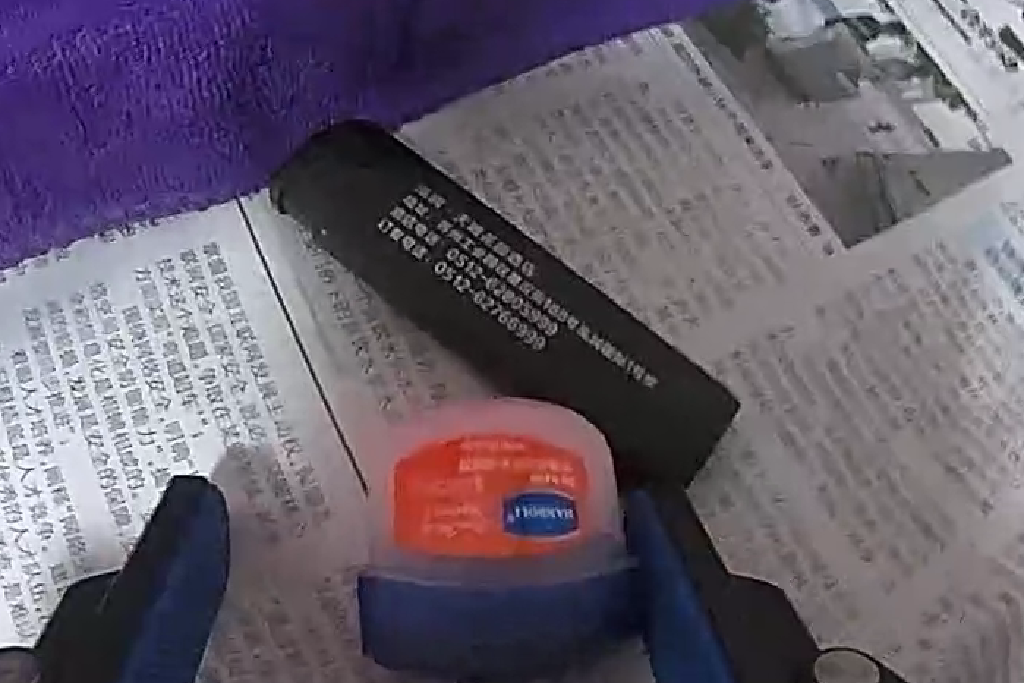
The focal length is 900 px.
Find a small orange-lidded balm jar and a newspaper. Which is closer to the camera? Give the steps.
Small orange-lidded balm jar: at (498, 570), depth ~ 10.3 cm
Newspaper: at (914, 200), depth ~ 16.3 cm
Comparison: 10.3 < 16.3
Closer: small orange-lidded balm jar
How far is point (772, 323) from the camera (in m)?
0.147
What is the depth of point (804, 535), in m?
0.127
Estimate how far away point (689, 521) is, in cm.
10.4
